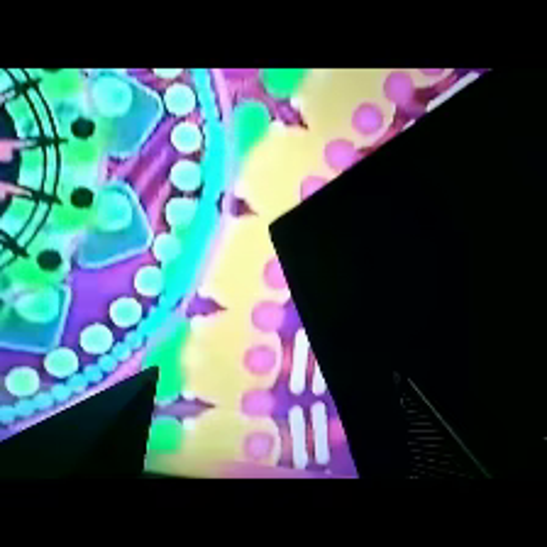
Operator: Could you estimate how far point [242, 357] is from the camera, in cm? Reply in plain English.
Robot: Maybe 30cm.
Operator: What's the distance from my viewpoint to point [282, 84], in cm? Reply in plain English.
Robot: I'd say 29cm.
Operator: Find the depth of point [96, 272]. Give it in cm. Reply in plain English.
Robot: I'd estimate 29cm.
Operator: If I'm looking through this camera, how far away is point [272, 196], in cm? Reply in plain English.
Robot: 30cm, roughly.
